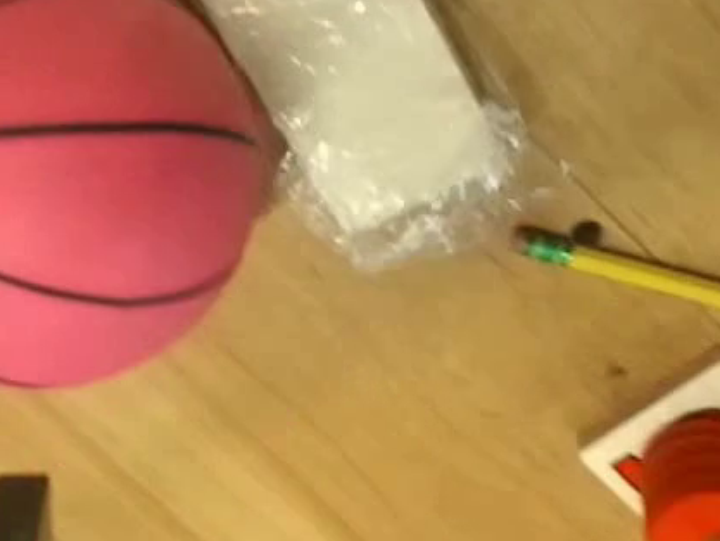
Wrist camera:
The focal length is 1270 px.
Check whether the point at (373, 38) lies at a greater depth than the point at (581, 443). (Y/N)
N
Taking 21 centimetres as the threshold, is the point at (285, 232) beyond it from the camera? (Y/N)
Y
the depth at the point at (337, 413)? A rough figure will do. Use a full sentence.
The point at (337, 413) is at a depth of 44 centimetres.
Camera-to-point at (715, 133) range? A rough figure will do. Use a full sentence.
From the viewpoint of this photo, the point at (715, 133) is 38 centimetres away.
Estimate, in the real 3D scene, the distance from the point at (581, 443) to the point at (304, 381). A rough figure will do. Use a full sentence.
The direct distance between the point at (581, 443) and the point at (304, 381) works out to 9 centimetres.
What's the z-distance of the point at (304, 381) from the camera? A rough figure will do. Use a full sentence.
In camera coordinates, the point at (304, 381) has a depth of 43 centimetres.
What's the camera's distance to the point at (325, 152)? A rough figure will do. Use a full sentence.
The picture puts the point at (325, 152) at a depth of 38 centimetres.
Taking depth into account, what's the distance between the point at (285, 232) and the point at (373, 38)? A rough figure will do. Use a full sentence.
The point at (373, 38) lies at a distance from the point at (285, 232) of about 8 centimetres.
